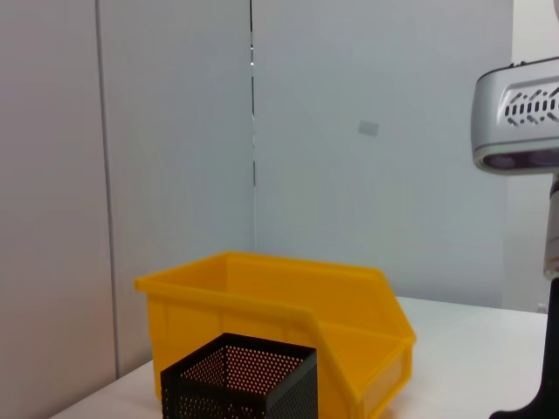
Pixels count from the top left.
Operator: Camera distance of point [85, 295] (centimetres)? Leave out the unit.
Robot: 51.8
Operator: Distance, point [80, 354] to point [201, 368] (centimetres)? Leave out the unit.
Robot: 22.0
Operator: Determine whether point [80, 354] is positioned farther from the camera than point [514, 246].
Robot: No
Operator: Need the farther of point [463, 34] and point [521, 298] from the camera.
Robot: point [521, 298]
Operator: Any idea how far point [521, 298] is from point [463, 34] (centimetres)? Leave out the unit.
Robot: 227.5
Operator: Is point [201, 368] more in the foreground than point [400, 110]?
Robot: Yes
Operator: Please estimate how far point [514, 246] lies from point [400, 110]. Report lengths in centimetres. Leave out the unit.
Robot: 214.0
